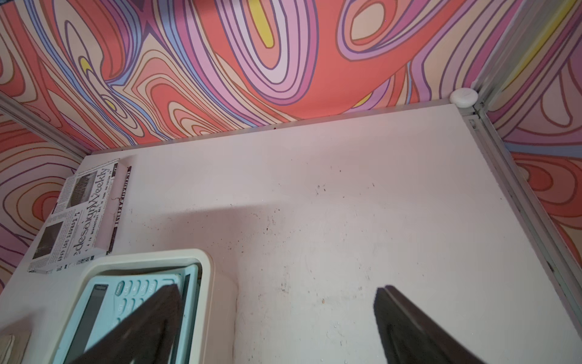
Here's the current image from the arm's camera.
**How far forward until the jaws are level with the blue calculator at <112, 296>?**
about 5.0 inches

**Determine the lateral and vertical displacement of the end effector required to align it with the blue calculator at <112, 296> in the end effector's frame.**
9.6 inches left, 7.1 inches down

